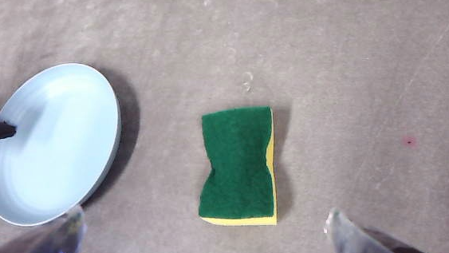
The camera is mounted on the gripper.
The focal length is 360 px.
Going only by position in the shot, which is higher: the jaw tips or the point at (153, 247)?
the jaw tips
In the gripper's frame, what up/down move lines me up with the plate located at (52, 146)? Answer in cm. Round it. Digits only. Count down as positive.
8
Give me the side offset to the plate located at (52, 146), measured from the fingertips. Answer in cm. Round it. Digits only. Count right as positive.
-19
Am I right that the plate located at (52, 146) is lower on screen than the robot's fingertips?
no
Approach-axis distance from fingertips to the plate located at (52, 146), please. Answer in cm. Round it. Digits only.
30
